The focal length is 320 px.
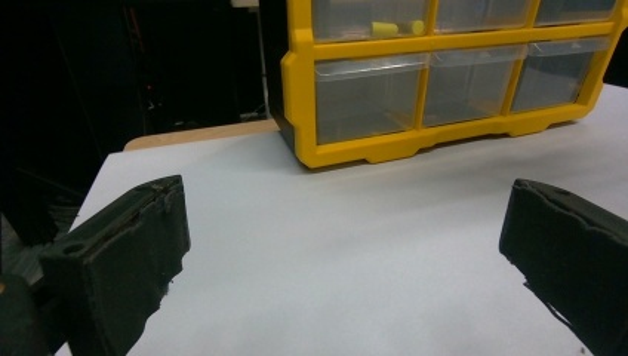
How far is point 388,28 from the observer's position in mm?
287

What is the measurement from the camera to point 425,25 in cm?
29.9

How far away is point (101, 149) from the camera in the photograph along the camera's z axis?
1.10m

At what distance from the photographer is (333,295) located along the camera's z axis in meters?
0.20

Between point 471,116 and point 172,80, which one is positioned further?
point 172,80

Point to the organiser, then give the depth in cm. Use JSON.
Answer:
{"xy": [446, 82], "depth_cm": 33.5}

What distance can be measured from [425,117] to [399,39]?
9.5 cm

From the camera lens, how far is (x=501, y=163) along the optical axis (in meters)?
0.33

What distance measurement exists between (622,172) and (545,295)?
13.69 inches

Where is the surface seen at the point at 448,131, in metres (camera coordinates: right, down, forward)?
(0.149, -0.053, 0.358)

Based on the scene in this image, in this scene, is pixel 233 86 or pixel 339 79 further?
pixel 233 86

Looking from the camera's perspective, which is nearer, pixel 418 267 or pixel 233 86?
pixel 418 267

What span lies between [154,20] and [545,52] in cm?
173.6

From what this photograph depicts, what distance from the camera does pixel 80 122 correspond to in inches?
40.98

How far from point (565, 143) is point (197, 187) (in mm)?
414

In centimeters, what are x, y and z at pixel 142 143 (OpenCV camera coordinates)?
(-24.1, -5.0, 45.0)

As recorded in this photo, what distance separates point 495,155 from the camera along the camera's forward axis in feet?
1.15

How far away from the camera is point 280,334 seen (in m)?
0.18
